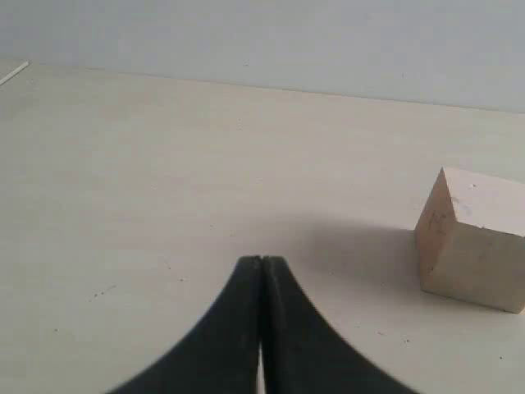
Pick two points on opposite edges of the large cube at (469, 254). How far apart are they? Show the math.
True size ~ 11.2 cm
Edge pixels: (469, 171), (469, 302)
Apparent size = 302 - 171 = 131 px
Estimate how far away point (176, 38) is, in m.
0.626
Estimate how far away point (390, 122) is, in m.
0.616
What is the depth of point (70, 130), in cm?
50.6
